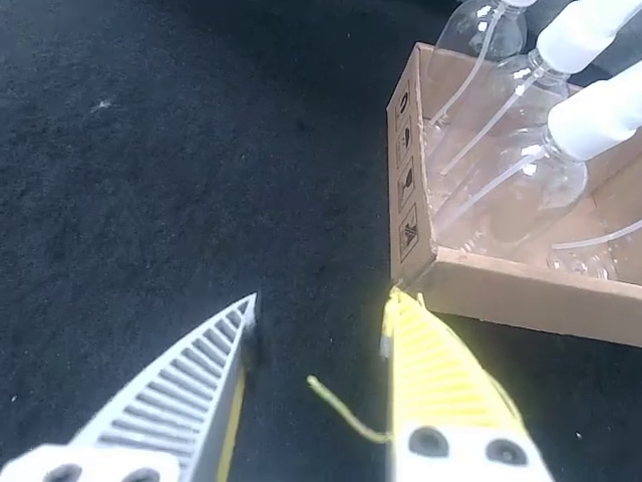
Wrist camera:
### Can you tell if the box near (408, 190) is closer to the camera than pixel (464, 160)?
Yes.

### Estimate the camera's range to pixel (383, 133).
30.5 cm.

### From where this photo was taken, how far away is pixel (52, 24)?
28.5 cm.

### Where along the depth axis is pixel (195, 399), counting from the camera?
9.1 cm.

### I'd like the distance from the camera to pixel (271, 328).
21.3 cm.

### In this photo, does pixel (596, 434) lie less than 10 cm from the point the shot was taken from?
No.

### How far is pixel (360, 244) to pixel (271, 328)?
7.1 cm.

### Range to pixel (360, 244)?
25.1 cm.

